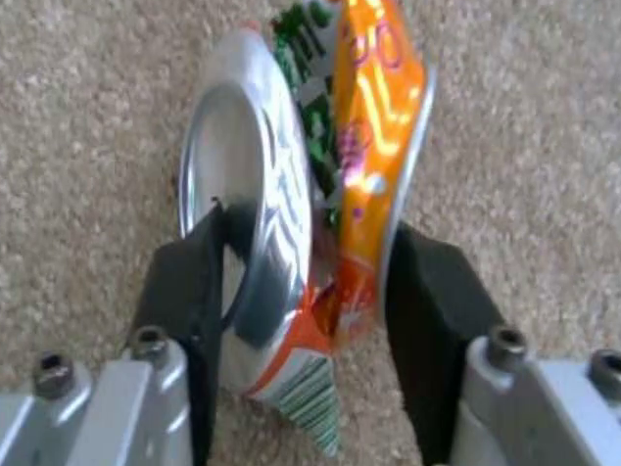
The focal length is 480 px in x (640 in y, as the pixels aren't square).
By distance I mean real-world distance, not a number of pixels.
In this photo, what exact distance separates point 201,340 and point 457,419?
5.0 cm

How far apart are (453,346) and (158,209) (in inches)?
5.05

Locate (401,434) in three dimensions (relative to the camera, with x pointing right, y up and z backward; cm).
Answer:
(3.3, -5.6, -17.9)

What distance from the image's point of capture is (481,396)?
0.284 ft

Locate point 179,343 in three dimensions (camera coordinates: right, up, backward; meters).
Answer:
(-0.024, -0.015, -0.085)

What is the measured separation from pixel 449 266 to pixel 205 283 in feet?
0.177

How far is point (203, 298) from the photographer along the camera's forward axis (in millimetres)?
95

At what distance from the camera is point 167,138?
187 millimetres

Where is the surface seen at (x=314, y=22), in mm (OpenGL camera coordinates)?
(1, 44, -134)

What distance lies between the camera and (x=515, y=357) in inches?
3.34

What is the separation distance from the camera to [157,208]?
182 mm

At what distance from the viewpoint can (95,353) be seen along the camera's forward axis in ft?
0.511

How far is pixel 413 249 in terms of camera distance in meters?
0.113

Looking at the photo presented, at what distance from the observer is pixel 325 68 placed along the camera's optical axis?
0.128m

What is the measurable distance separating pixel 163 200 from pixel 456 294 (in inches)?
4.85

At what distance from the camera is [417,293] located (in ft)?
0.345
